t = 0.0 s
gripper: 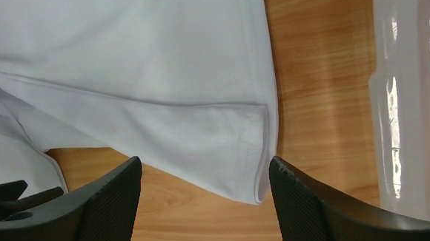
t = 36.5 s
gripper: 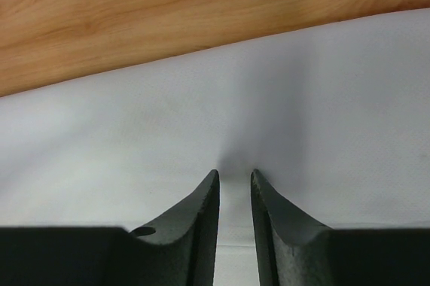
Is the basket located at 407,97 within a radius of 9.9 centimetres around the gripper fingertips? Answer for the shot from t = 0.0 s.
no
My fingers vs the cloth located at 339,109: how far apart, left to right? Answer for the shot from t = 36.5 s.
The arm's lateral step to align the jaws with the cloth located at 339,109 is 5 centimetres right.
